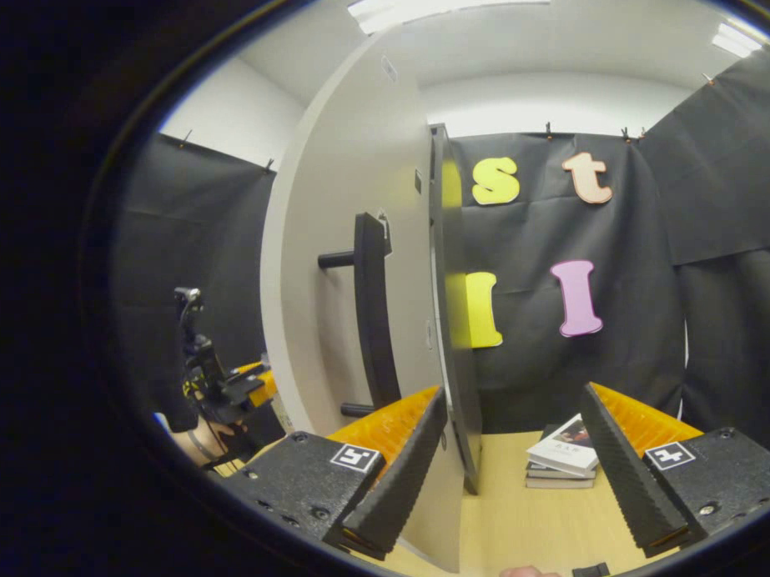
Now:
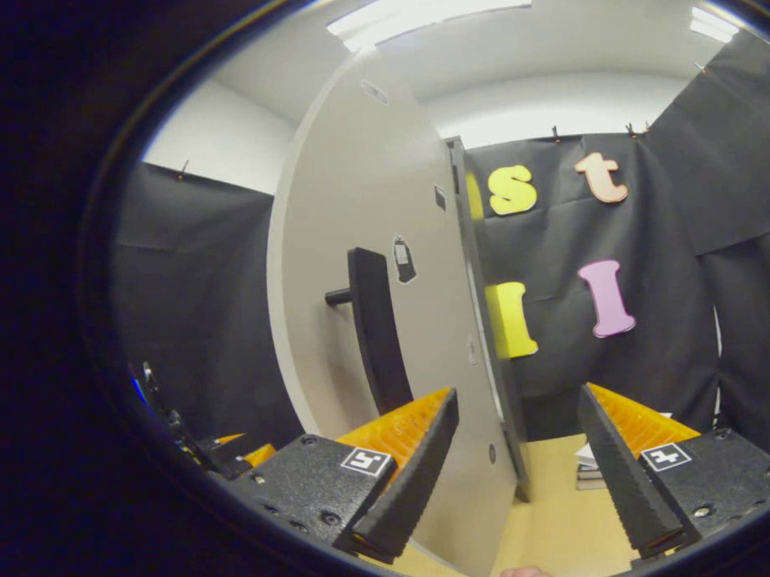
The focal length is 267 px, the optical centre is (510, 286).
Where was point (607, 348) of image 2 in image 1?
[572, 348]
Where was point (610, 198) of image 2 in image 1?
[593, 198]
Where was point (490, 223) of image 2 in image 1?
[467, 212]
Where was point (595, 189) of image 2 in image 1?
[579, 189]
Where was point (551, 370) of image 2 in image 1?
[513, 364]
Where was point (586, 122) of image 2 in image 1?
[581, 121]
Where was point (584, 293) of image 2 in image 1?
[554, 291]
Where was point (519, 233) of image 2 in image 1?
[497, 225]
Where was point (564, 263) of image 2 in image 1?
[538, 258]
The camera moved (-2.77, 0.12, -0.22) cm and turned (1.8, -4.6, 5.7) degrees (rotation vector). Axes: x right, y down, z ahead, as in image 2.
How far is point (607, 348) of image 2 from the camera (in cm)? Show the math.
Same point in image 1: (572, 348)
Lens distortion: too large to triangulate
Depth: about 83.1 cm
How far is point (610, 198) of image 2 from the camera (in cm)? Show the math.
Same point in image 1: (593, 198)
Lens distortion: too large to triangulate
Depth: about 89.9 cm
